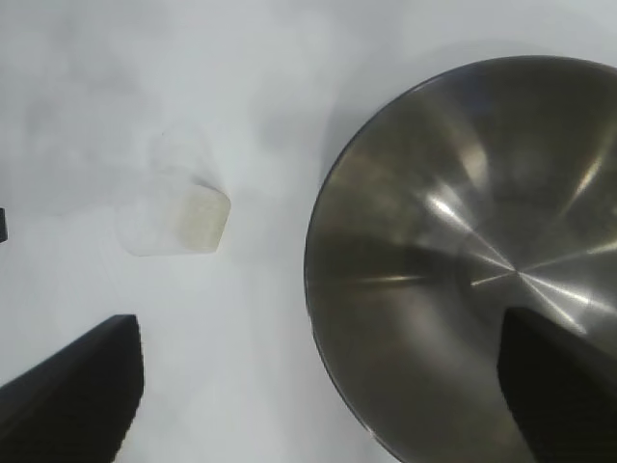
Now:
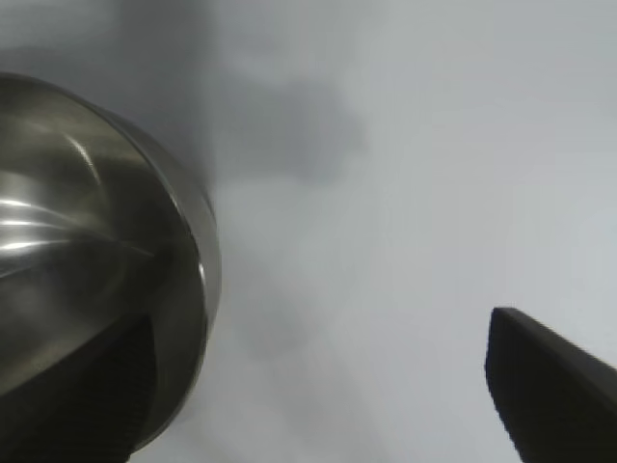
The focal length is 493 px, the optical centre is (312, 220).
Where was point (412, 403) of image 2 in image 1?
out of view
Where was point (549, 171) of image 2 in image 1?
out of view
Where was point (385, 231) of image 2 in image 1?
out of view
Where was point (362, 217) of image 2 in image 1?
out of view
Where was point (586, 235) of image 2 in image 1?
out of view
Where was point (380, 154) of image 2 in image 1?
out of view
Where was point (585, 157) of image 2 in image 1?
out of view
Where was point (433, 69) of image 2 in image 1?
out of view
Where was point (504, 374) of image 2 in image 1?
on the gripper
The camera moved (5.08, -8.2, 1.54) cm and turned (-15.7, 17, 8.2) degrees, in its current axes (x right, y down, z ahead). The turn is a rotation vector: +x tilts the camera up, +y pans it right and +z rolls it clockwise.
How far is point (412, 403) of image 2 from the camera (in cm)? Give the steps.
Match in image 1: out of view, so can't triangulate
Depth by eye ≈ 29.3 cm
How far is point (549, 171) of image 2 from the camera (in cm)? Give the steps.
Match in image 1: out of view, so can't triangulate
Depth by eye ≈ 26.4 cm
